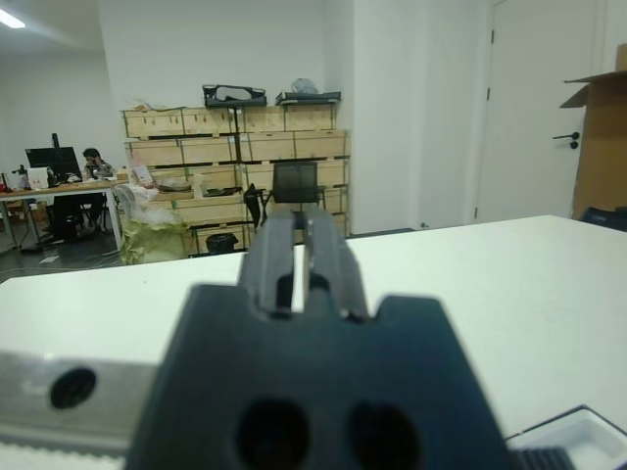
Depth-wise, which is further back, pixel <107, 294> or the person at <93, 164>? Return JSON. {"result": "person at <93, 164>"}
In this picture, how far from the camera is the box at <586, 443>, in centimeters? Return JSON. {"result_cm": 19.8}
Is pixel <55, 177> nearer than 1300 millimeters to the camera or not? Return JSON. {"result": false}
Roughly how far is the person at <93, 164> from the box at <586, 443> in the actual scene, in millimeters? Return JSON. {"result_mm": 3892}
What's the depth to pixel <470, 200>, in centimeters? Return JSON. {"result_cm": 290.7}
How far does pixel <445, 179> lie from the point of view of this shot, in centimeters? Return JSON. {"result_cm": 289.3}
